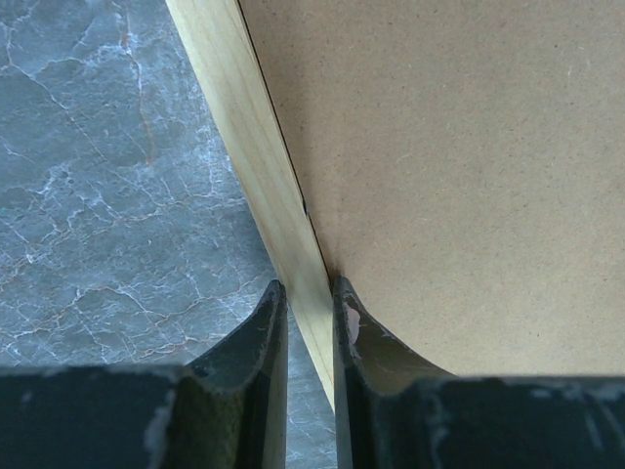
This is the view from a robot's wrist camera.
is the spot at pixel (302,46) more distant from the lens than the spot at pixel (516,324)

nope

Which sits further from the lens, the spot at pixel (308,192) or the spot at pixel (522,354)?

the spot at pixel (522,354)

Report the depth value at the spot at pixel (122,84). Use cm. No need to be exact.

12cm

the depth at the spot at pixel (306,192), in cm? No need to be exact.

14cm

